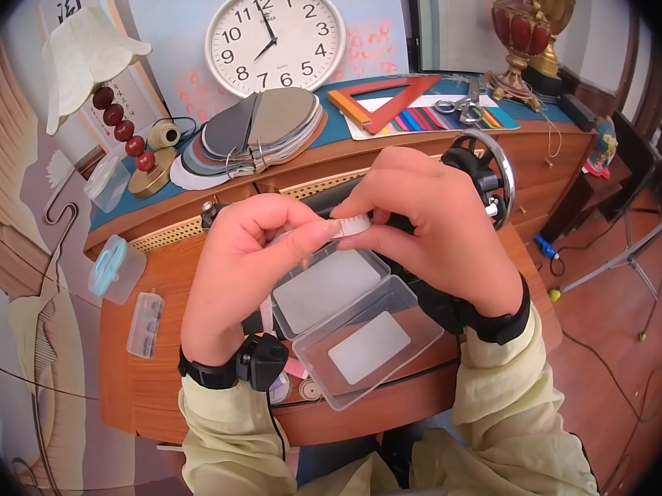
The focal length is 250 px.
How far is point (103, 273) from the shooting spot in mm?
378

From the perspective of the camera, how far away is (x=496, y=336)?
6.02 inches

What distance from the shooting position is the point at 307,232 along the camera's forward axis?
164mm

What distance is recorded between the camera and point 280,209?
0.164 meters

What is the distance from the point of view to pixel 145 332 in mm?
370

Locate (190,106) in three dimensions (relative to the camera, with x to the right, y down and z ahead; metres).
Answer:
(-0.362, -0.367, 0.509)

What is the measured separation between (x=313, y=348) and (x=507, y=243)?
0.376 m

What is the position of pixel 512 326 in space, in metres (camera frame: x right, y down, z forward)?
(0.138, 0.060, 0.150)

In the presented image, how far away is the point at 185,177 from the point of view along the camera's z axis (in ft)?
1.414

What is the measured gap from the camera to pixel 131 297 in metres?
0.434

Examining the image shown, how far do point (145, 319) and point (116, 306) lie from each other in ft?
0.496

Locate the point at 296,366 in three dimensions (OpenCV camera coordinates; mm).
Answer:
(-49, 172, 337)

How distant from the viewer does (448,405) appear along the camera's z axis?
0.275m

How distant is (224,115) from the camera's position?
45.3cm
